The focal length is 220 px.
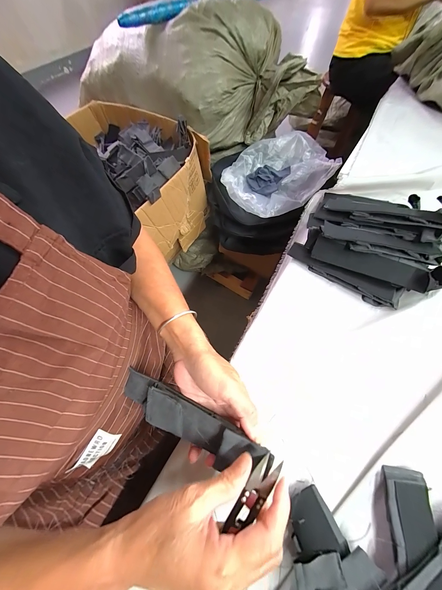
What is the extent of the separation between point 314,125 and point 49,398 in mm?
1811

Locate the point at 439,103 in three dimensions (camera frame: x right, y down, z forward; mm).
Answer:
(654, -573, 657)

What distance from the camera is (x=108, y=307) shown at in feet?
0.680

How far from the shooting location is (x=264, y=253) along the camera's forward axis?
87.6 cm

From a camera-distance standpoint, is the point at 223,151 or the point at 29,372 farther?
the point at 223,151

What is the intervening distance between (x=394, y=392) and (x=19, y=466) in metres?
0.424

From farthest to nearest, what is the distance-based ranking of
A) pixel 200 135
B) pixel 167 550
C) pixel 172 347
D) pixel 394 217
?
pixel 200 135
pixel 394 217
pixel 172 347
pixel 167 550

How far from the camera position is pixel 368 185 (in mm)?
471

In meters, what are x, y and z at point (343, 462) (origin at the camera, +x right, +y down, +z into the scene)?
(0.153, 0.209, 0.274)

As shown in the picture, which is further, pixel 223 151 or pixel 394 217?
pixel 223 151

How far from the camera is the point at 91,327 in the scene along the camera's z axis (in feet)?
0.617

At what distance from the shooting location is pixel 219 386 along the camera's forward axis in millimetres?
219

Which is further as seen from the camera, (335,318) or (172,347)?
(335,318)

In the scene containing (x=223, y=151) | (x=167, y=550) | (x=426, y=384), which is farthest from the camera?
(x=223, y=151)

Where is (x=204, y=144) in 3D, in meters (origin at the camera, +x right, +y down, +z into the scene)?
(-0.063, -0.561, 0.819)

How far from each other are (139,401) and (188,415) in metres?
0.081

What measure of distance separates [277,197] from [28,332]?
87.1 centimetres

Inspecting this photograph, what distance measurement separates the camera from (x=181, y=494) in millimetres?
178

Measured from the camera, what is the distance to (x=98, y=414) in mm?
262

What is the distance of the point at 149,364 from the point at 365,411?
0.308 metres

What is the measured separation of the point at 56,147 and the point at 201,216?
842 mm

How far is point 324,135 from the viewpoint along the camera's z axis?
1571mm

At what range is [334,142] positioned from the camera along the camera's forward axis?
5.152 feet
